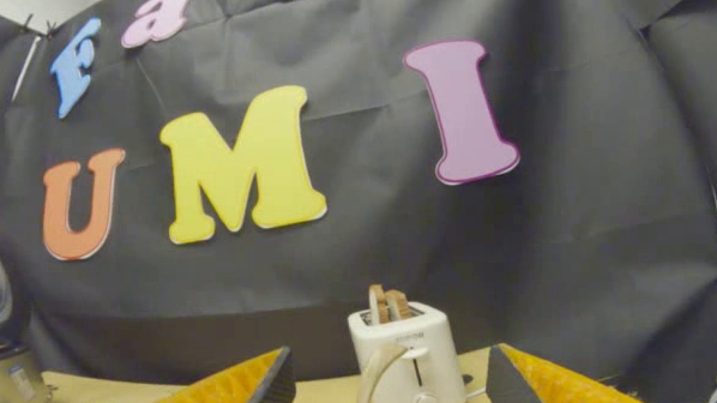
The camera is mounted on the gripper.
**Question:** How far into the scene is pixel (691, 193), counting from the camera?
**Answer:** Pixel (691, 193) sits 54.1 cm from the camera.

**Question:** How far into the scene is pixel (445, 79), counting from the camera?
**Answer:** Pixel (445, 79) sits 69.6 cm from the camera.

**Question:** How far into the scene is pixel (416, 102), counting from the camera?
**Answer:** Pixel (416, 102) sits 71.1 cm from the camera.

